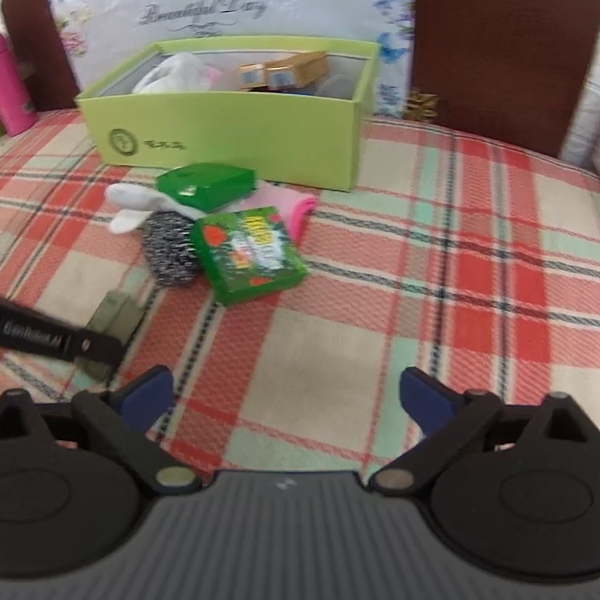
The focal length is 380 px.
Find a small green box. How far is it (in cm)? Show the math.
Location: (248, 256)
Edge pixels: (205, 269), (288, 235)
Span in the image = √((288 - 205)² + (269 - 235)²) = 90 px
Physical span ≈ 6.1 cm
Distance = focal length × physical span / span in the image = 380 × 6.1 / 90 = 25.8 cm
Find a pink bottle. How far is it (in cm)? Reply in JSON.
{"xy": [6, 97], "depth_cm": 43.6}
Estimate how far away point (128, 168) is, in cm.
36.3
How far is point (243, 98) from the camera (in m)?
0.262
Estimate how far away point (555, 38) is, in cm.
24.6
